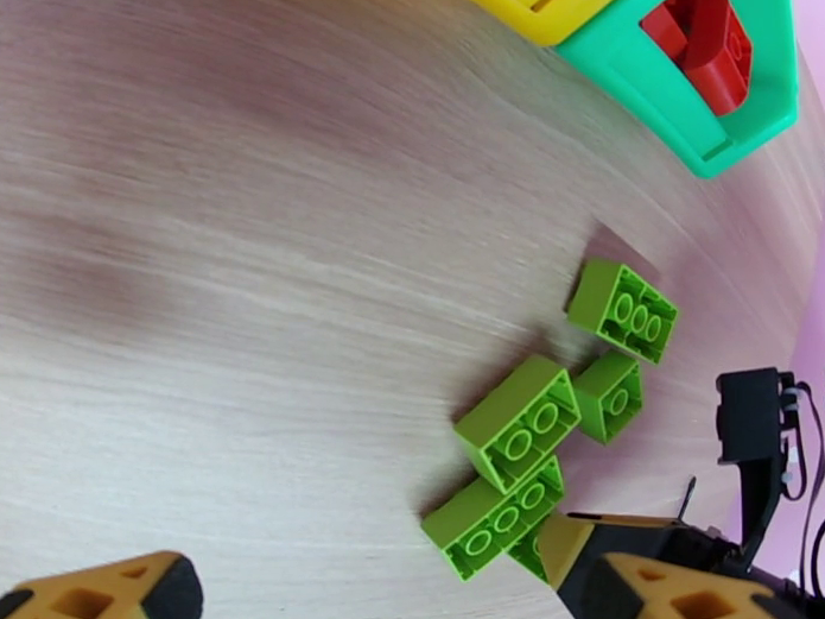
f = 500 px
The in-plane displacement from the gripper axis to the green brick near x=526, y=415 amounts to 5 cm right and 3 cm down.
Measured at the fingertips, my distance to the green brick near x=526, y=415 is 12 cm.
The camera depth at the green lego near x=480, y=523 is 20 cm.
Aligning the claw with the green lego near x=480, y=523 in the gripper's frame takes 4 cm right and 8 cm down.
